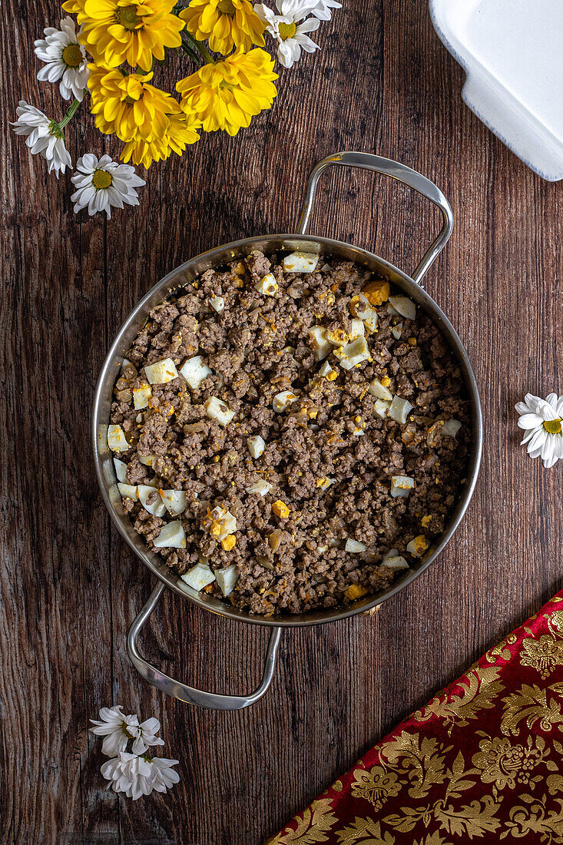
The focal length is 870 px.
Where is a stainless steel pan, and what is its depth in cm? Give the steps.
Location: (126, 342)
Edge pixels: (168, 693), (384, 160)
Span in pixels = √((384 − 168)² + (693 − 160)²) = 575 px
Real span ≈ 44.1 cm
Distance = focal length × real span / span in pixels = 870 × 44.1 / 575 = 66.7 cm
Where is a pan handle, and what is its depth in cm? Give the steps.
Location: (394, 174)
Edge pixels: (316, 166), (452, 226)
Span in pixels = √((452 − 316)² + (226 − 166)²) = 149 px
Real span ≈ 11.2 cm
Distance = focal length × real span / span in pixels = 870 × 11.2 / 149 = 65.4 cm
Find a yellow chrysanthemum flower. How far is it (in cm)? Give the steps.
Location: (230, 91)
Edge pixels: (185, 111), (272, 70)
Span in pixels = √((272 − 185)² + (111 − 70)²) = 96 px
Real span ≈ 6.4 cm
Distance = focal length × real span / span in pixels = 870 × 6.4 / 96 = 58.0 cm
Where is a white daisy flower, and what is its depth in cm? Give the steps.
Location: (64, 60)
Edge pixels: (53, 26), (80, 101)
Span in pixels = √((80 − 53)² + (101 − 26)²) = 80 px
Real span ≈ 5.6 cm
Distance = focal length × real span / span in pixels = 870 × 5.6 / 80 = 60.9 cm
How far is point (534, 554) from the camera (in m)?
0.75
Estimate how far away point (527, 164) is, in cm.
74.0
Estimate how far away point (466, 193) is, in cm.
74.2
